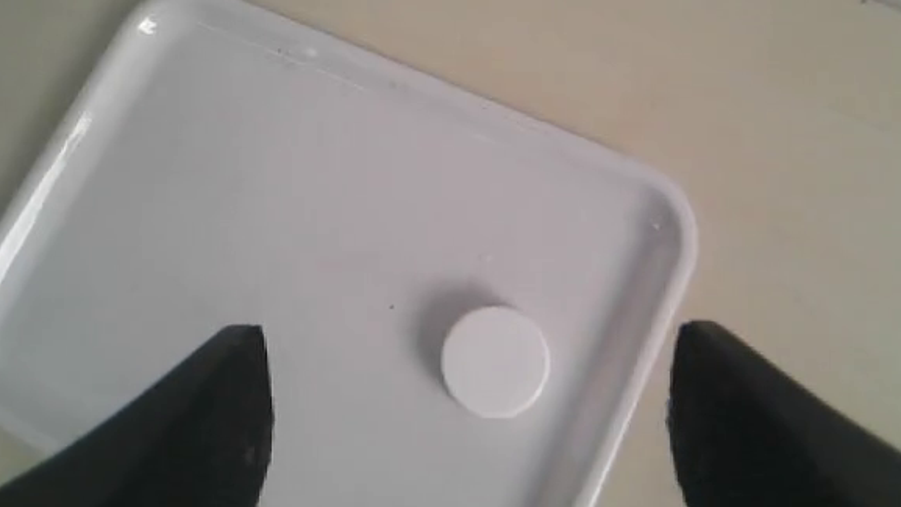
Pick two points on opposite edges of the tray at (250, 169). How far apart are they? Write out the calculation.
True size ~ 26.1 cm
Opposite edges: (20, 190), (618, 439)
Apparent size = sqrt((618 - 20)**2 + (439 - 190)**2) = 648 px
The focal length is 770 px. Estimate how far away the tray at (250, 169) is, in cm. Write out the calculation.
Distance = focal length * true size / apparent size = 770 * 26.1 / 648 = 31.0 cm
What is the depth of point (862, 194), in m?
0.29
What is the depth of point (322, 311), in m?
0.30
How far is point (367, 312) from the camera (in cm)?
30.1
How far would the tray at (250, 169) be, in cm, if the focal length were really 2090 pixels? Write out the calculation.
Distance = focal length * true size / apparent size = 2090 * 26.1 / 648 = 84.2 cm
